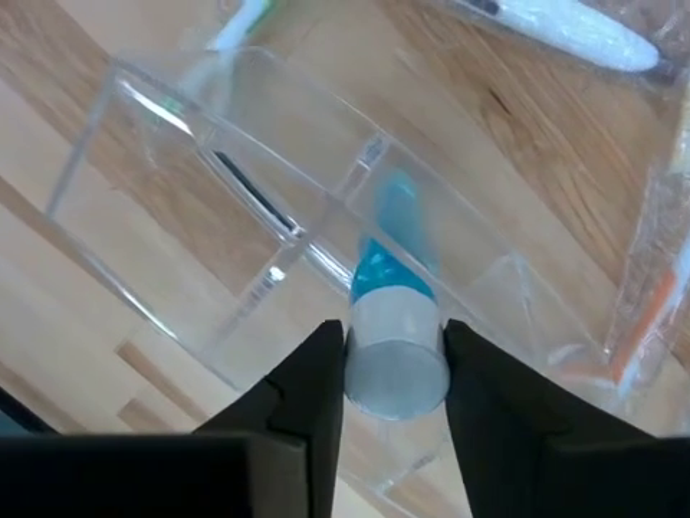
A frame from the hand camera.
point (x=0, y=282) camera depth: 25.4 centimeters.
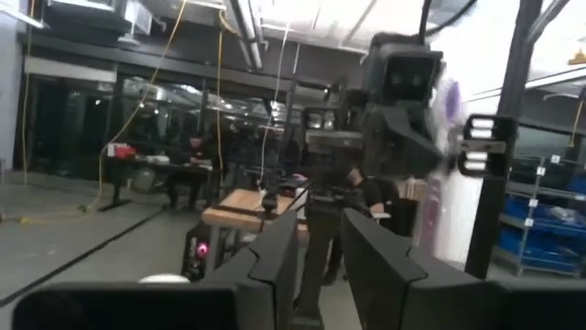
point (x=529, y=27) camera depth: 60.3 centimeters.
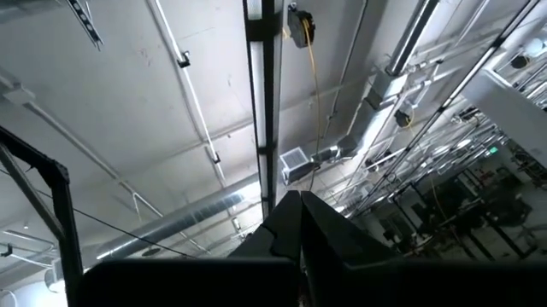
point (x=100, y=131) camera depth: 231.5 centimeters.
